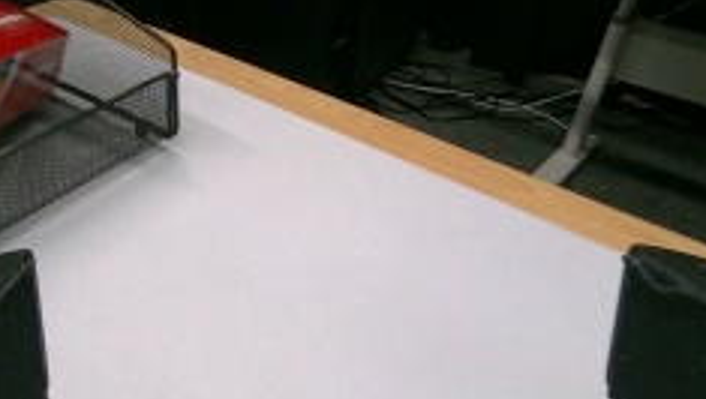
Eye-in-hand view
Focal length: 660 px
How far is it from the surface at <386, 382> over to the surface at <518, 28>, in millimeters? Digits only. 1838
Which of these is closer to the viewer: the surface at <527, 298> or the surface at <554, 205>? surface at <527, 298>
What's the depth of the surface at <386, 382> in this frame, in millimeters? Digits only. 312
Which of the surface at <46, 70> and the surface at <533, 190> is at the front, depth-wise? surface at <46, 70>
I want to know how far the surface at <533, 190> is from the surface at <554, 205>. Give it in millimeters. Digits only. 19
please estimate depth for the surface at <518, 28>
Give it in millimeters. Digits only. 1995
